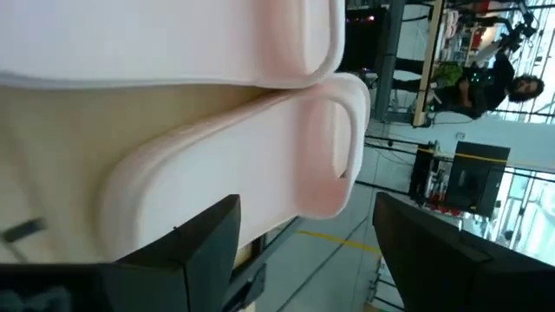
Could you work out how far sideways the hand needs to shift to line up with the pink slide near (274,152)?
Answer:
left by 1.4 cm
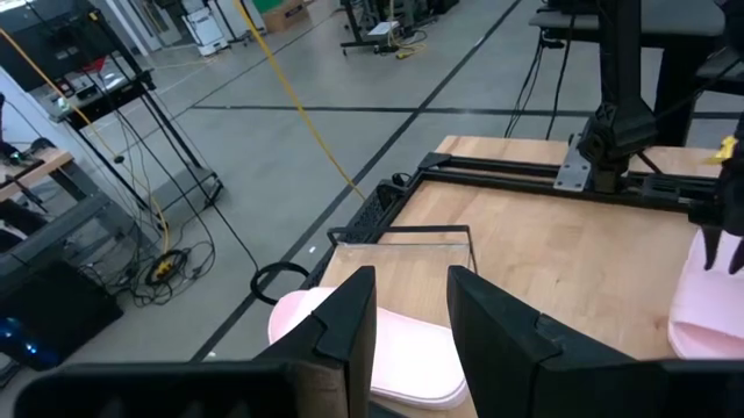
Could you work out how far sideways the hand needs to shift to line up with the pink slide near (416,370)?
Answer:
right by 4.5 cm
